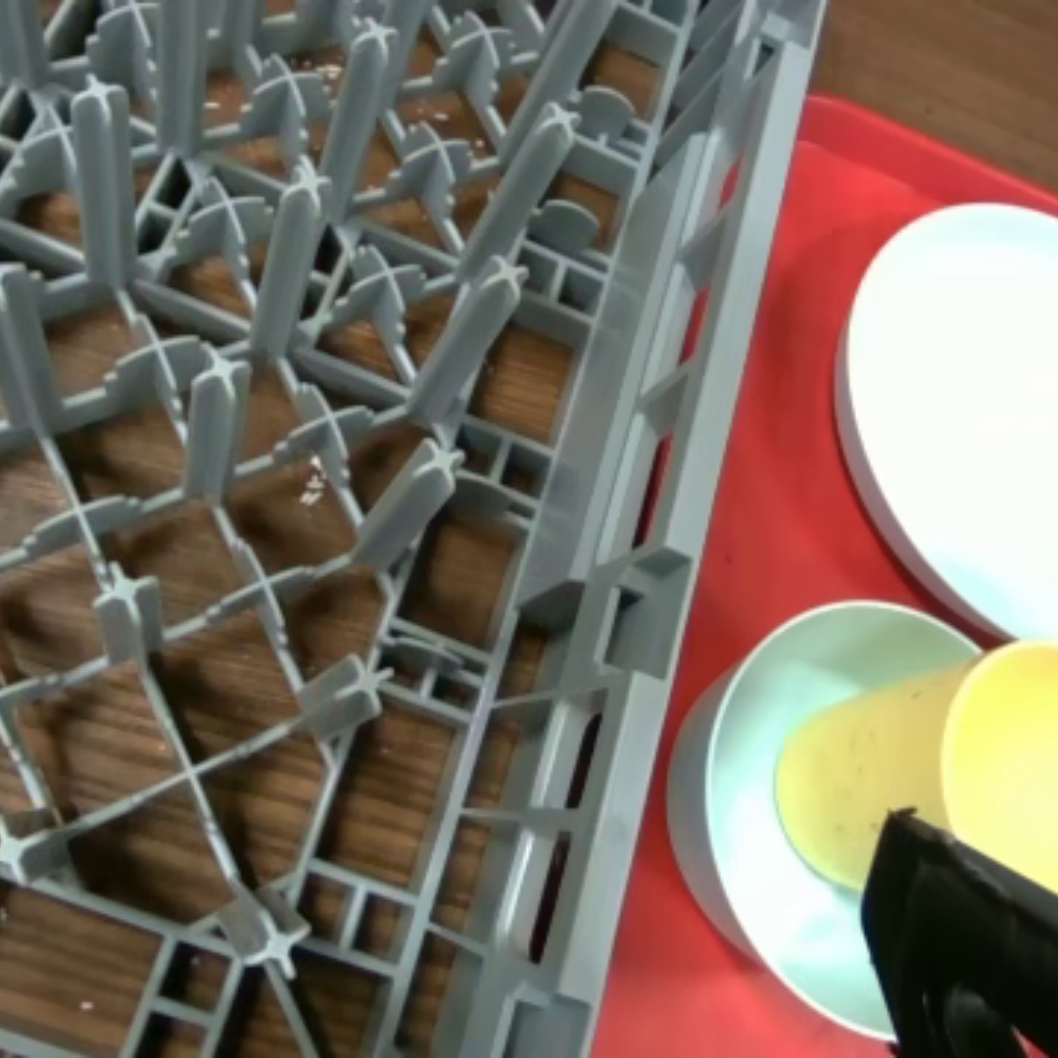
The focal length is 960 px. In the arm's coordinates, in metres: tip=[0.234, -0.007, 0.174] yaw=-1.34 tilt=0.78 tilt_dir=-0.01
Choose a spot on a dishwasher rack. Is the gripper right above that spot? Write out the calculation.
Dishwasher rack: at (204, 442)
Where the gripper would land: (253, 837)
Gap right in the image ≈ -0.022 m
Gap up in the image ≈ 0.094 m
Image right, in the arm's axes = (cos(yaw), sin(yaw)) = (cos(-1.34), sin(-1.34)) = (0.229, -0.973)
Image up, in the arm's axes = (-sin(yaw), cos(yaw)) = (0.973, 0.229)
Move = gap right · image right + gap up · image up = -0.022 · (0.229, -0.973) + 0.094 · (0.973, 0.229) = (0.086, 0.043) m
Target = tip + move = (0.234, -0.007) + (0.086, 0.043) = (0.320, 0.036) m
Distance to move = √(0.086² + 0.043²) = 0.096 m
Lined up (within 0.02 m)? 0.096 ≥ 0.02, so no
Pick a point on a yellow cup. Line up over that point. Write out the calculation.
Yellow cup: at (1056, 783)
Where the gripper would land: (253, 837)
Gap right in the image ≈ 0.189 m
Gap up in the image ≈ 0.015 m
Image right, in the arm's axes = (cos(yaw), sin(yaw)) = (cos(-1.34), sin(-1.34)) = (0.229, -0.973)
Image up, in the arm's axes = (-sin(yaw), cos(yaw)) = (0.973, 0.229)
Move = gap right · image right + gap up · image up = 0.189 · (0.229, -0.973) + 0.015 · (0.973, 0.229) = (0.058, -0.180) m
Target = tip + move = (0.234, -0.007) + (0.058, -0.180) = (0.292, -0.187) m
Distance to move = √(0.058² + (-0.180)²) = 0.189 m
Already lined up (within 0.02 m)? 0.189 ≥ 0.02, so no
